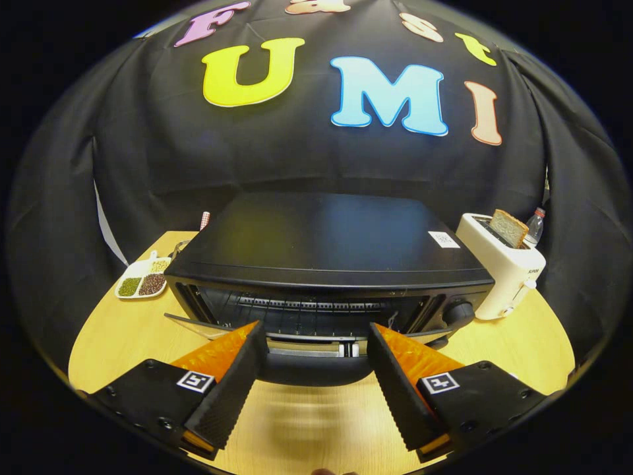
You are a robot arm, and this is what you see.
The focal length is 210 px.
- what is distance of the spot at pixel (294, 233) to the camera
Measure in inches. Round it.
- 9 inches.
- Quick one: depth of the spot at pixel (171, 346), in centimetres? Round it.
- Somewhere near 23 centimetres.
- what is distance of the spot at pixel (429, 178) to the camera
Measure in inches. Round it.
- Its depth is about 22 inches.
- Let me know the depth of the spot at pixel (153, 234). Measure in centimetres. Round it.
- Its depth is about 55 centimetres.
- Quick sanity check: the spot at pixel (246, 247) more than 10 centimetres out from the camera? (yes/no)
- Yes.
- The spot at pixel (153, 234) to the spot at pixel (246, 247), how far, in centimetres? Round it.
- Roughly 59 centimetres in a straight line.
